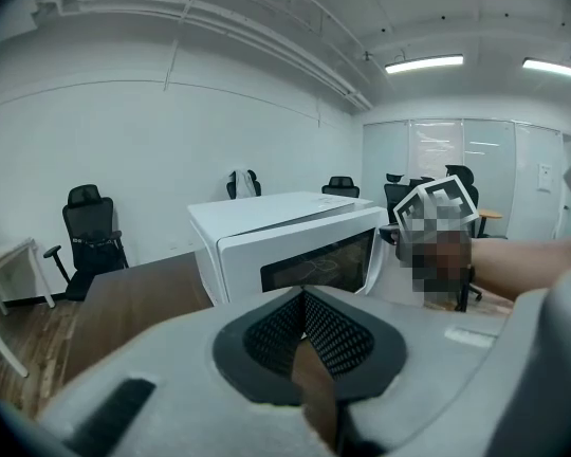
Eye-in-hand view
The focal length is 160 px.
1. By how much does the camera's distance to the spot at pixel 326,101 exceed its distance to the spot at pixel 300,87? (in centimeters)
Approximately 42 centimeters
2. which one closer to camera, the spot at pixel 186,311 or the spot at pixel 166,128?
The spot at pixel 186,311
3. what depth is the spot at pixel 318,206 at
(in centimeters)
Approximately 34 centimeters
